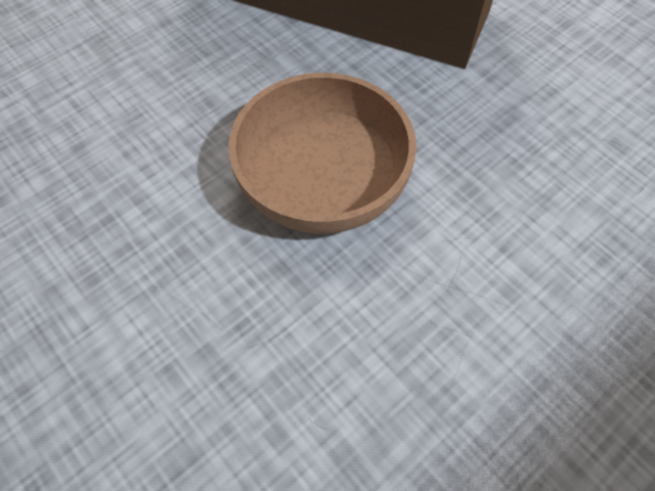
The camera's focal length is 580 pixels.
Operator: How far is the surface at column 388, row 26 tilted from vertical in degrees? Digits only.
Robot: 0
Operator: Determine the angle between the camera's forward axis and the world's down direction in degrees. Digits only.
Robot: 29
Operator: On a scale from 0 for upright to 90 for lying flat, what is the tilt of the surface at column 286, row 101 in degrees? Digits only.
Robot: 15
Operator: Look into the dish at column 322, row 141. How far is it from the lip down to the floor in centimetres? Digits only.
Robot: 2.0
